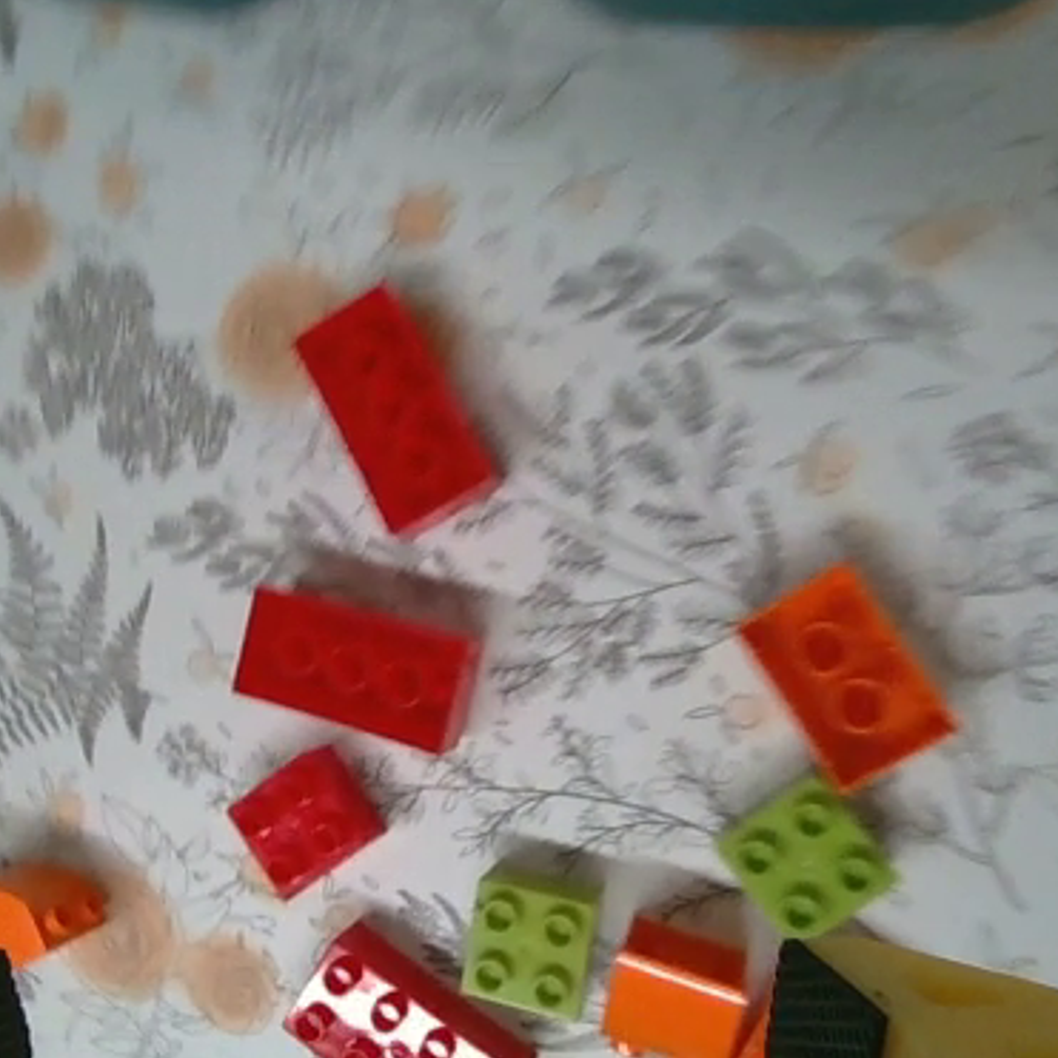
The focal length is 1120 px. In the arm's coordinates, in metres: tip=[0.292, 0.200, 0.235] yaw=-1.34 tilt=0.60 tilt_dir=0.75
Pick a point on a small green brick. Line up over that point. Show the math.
Small green brick: at (811, 865)
Spot straight below the gripper: (650, 756)
Error right in the picture ≈ 0.039 m
Error up in the picture ≈ -0.025 m
Picture right, in the arm's axes = (cos(yaw), sin(yaw)) = (cos(-1.34), sin(-1.34)) = (0.229, -0.973)
Picture up, in the arm's axes = (-sin(yaw), cos(yaw)) = (0.973, 0.229)
Move = error right · picture right + error up · picture up = 0.039 · (0.229, -0.973) + (-0.025) · (0.973, 0.229) = (-0.015, -0.044) m
Target = tip + move = (0.292, 0.200) + (-0.015, -0.044) = (0.277, 0.156) m
Length of the move = √((-0.015)² + (-0.044)²) = 0.046 m
Already lined up (within 0.02 m)? 0.046 ≥ 0.02, so no
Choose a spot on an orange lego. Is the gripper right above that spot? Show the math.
Orange lego: at (868, 702)
Spot straight below the gripper: (650, 756)
Error right in the picture ≈ 0.054 m
Error up in the picture ≈ 0.015 m
Picture right, in the arm's axes = (cos(yaw), sin(yaw)) = (cos(-1.34), sin(-1.34)) = (0.229, -0.973)
Picture up, in the arm's axes = (-sin(yaw), cos(yaw)) = (0.973, 0.229)
Move = error right · picture right + error up · picture up = 0.054 · (0.229, -0.973) + 0.015 · (0.973, 0.229) = (0.027, -0.049) m
Target = tip + move = (0.292, 0.200) + (0.027, -0.049) = (0.319, 0.151) m
Length of the move = √(0.027² + (-0.049)²) = 0.056 m
Lined up (within 0.02 m)? 0.056 ≥ 0.02, so no
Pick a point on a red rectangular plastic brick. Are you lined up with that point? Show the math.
Red rectangular plastic brick: at (372, 1013)
Spot straight below the gripper: (650, 756)
Error right in the picture ≈ -0.075 m
Error up in the picture ≈ -0.069 m
Picture right, in the arm's axes = (cos(yaw), sin(yaw)) = (cos(-1.34), sin(-1.34)) = (0.229, -0.973)
Picture up, in the arm's axes = (-sin(yaw), cos(yaw)) = (0.973, 0.229)
Move = error right · picture right + error up · picture up = -0.075 · (0.229, -0.973) + (-0.069) · (0.973, 0.229) = (-0.084, 0.057) m
Target = tip + move = (0.292, 0.200) + (-0.084, 0.057) = (0.208, 0.257) m
Length of the move = √((-0.084)² + 0.057²) = 0.102 m
Lined up (within 0.02 m)? 0.102 ≥ 0.02, so no
